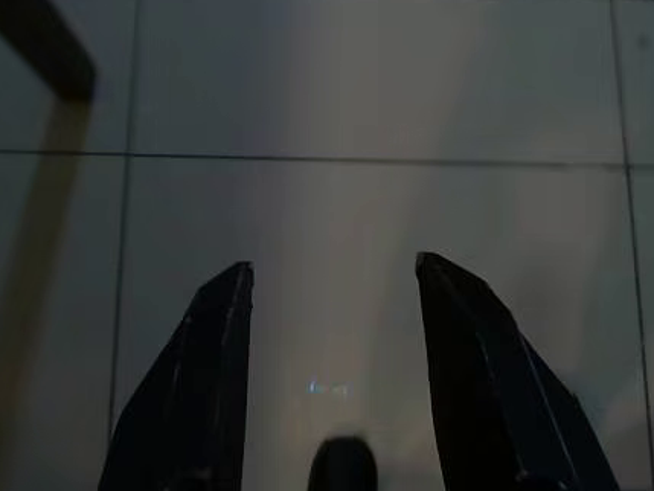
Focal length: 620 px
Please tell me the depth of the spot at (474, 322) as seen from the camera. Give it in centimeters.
8.9 cm.
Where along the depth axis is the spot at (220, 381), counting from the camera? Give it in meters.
0.081 m.
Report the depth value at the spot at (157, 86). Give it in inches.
29.0 in.
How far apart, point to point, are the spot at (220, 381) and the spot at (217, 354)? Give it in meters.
0.005 m.
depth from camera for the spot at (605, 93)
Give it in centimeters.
78.4 cm.
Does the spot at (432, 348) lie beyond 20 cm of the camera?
No.
